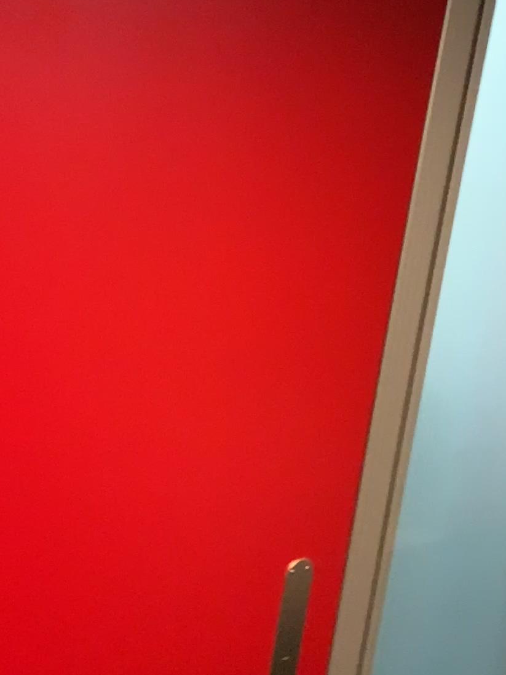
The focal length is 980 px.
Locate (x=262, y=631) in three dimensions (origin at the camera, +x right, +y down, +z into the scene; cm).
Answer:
(1, 31, 107)

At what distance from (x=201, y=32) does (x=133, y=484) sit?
407mm

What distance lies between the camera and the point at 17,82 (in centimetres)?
73

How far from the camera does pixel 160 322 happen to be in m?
0.87

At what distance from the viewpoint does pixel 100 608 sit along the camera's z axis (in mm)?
920

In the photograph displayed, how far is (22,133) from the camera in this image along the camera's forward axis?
74cm

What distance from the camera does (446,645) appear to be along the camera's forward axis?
1478mm

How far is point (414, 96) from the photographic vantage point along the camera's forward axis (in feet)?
3.26

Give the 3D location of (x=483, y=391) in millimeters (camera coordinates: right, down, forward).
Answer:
(323, 76, 1373)

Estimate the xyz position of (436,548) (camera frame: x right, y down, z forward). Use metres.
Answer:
(0.26, 0.30, 1.40)

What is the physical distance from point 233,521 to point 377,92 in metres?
0.45

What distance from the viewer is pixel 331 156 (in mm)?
945

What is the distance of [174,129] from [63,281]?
0.16 metres

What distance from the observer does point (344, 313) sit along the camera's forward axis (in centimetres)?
101

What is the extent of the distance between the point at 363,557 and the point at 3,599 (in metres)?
0.44

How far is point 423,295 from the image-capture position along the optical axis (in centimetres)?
109
